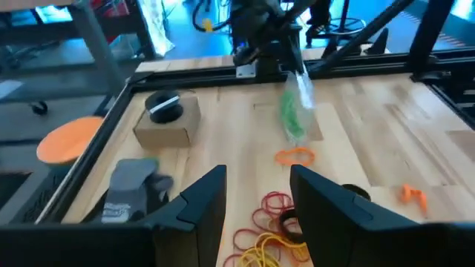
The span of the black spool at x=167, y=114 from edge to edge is 56 mm.
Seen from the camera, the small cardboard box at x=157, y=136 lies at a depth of 463 mm.
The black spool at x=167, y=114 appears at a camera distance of 455 mm.
